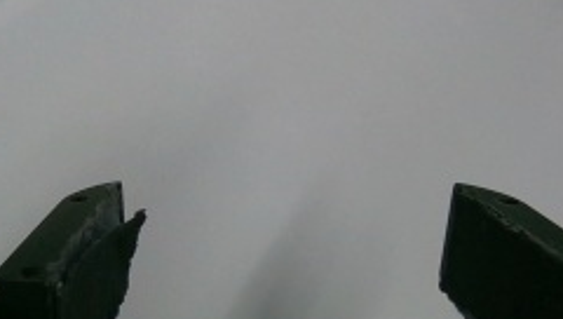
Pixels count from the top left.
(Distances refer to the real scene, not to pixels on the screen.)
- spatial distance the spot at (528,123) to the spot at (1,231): 21.9 centimeters
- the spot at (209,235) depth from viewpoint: 17.8 centimeters
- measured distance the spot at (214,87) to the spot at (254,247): 7.3 centimeters
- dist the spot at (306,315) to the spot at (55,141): 11.2 centimeters
